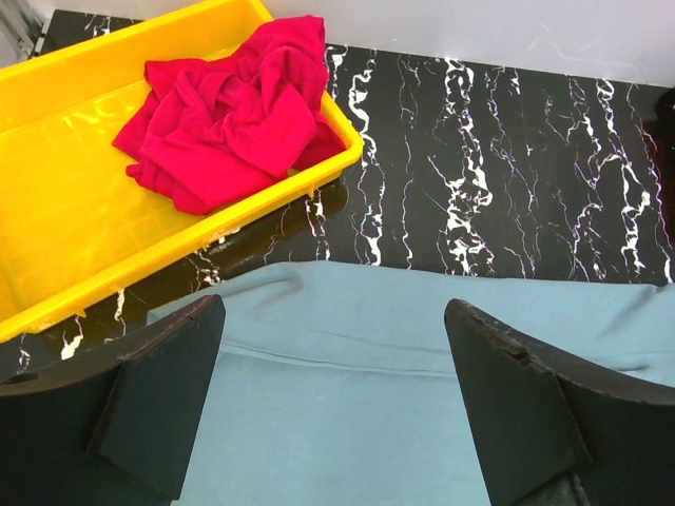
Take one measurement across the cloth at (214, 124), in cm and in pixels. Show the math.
True span ≈ 21.7 cm
Edge pixels: (127, 153), (323, 90)
Span in the image = sqrt((323 - 127)^2 + (153 - 90)^2) = 206 px
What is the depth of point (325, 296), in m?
0.418
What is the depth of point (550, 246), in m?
0.472
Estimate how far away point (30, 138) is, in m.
0.429
